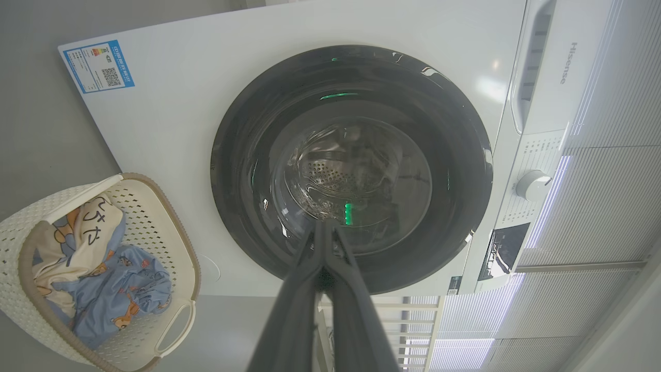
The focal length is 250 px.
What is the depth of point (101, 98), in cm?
40.5
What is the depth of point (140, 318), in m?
0.47
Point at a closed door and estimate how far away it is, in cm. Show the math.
Location: (242, 128)
Edges: (213, 143), (490, 190)
Size in pixels = √((490 − 213)² + (190 − 143)²) = 281 px
Physical size ≈ 45.6 cm
Depth = focal length × physical size / size in pixels = 250 × 45.6 / 281 = 40.6 cm
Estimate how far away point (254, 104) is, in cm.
36.7
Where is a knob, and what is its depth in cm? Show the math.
Location: (532, 185)
Edges: (525, 199), (541, 171)
Size in pixels = √((541 − 525)² + (199 − 171)²) = 32 px
Physical size ≈ 5.3 cm
Depth = focal length × physical size / size in pixels = 250 × 5.3 / 32 = 41.4 cm
